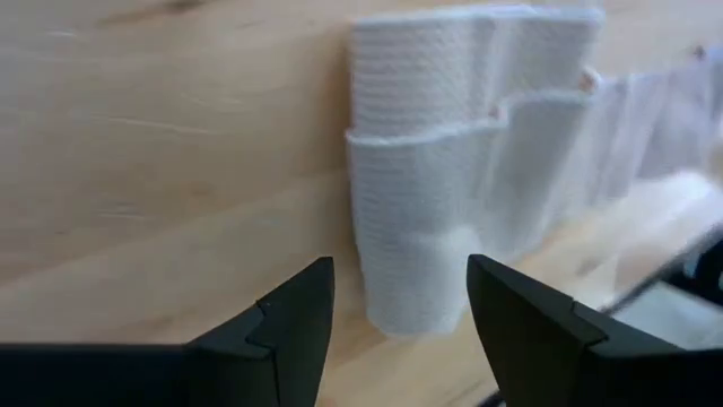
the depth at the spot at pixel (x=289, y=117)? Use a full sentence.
The distance between the lens and the spot at pixel (x=289, y=117) is 11.4 cm.
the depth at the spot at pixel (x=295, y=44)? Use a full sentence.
The distance between the lens and the spot at pixel (x=295, y=44) is 10.8 cm.
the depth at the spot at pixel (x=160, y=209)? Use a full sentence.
The distance between the lens and the spot at pixel (x=160, y=209) is 10.4 cm.
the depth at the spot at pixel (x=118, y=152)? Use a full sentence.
The distance between the lens and the spot at pixel (x=118, y=152) is 9.4 cm.
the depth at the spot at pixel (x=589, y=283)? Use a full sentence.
The distance between the lens and the spot at pixel (x=589, y=283) is 26.3 cm.
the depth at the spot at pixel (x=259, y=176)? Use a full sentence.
The distance between the lens and the spot at pixel (x=259, y=176) is 11.6 cm.
